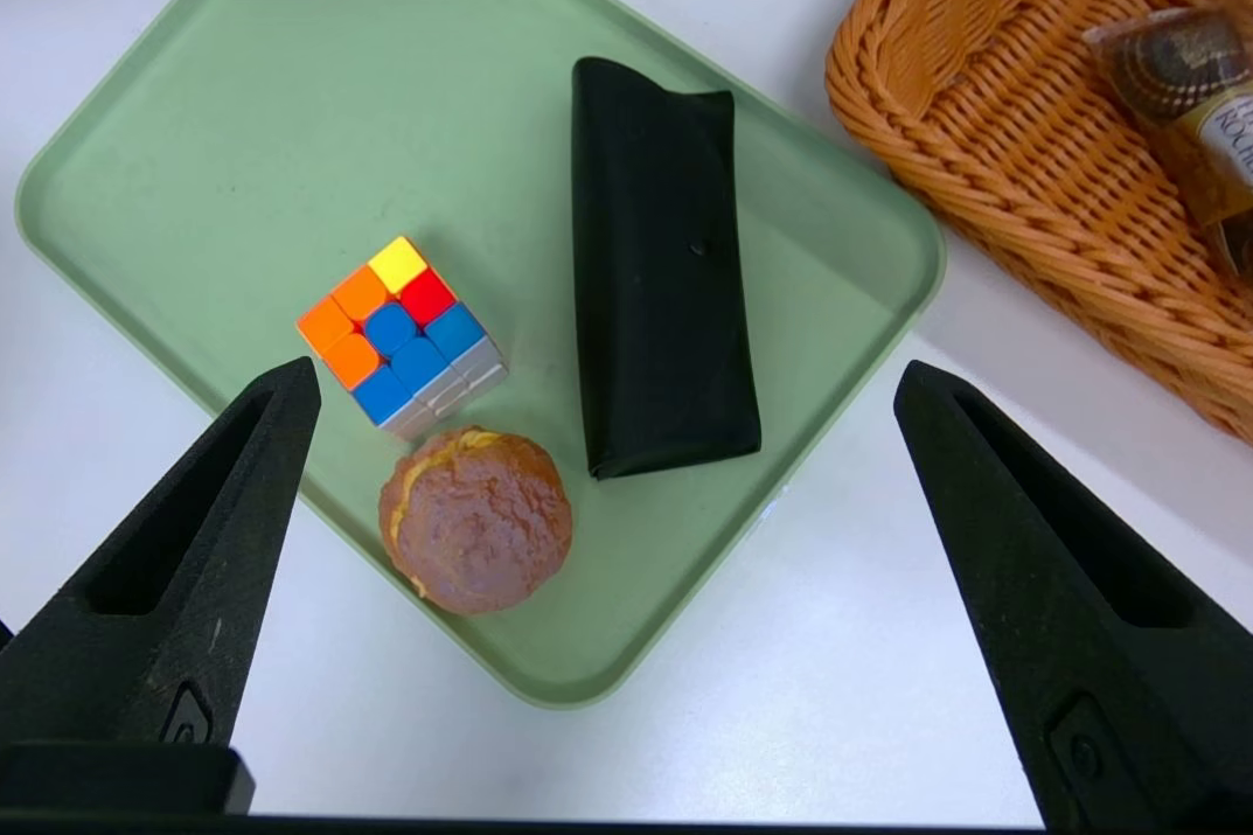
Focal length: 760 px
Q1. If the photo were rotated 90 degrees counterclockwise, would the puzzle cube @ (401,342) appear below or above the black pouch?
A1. below

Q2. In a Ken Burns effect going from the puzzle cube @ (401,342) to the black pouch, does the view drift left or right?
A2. right

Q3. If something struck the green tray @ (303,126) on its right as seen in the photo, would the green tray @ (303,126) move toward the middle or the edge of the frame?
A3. the edge

